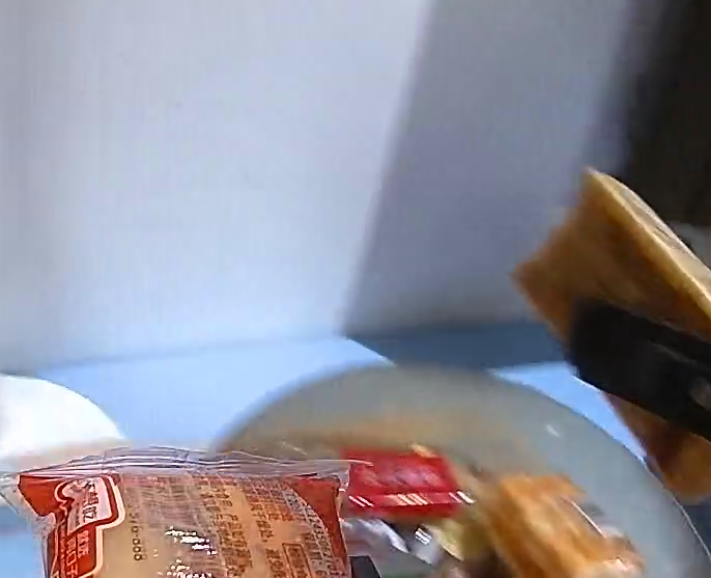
Point (385,285) is how far from the camera?
Answer:
From the viewpoint of this photo, point (385,285) is 17.2 in away.
Quick one: point (537,46) nearer the lens than point (205,32)? (yes/no)
Answer:
no
closest to cam between point (457,135) and point (516,342)?
Answer:
In this photo, of point (457,135) and point (516,342), the one closer to the camera is point (457,135).
So which is further, point (56,436) or point (528,39)?
Answer:
Between point (56,436) and point (528,39), the more distant from the lens is point (528,39).
Judging from the image, how far is point (56,436) from point (537,46)?
Answer:
Measured point to point, point (56,436) and point (537,46) are 14.0 in apart.
How far apart are point (457,135) and point (385,285) in real space, point to point?
Answer:
The 3D distance between point (457,135) and point (385,285) comes to 4.6 in.
If I drew a straight line from point (528,39) to point (205,32), how long would it be?
Answer:
Going straight from point (528,39) to point (205,32) covers 7.5 in.
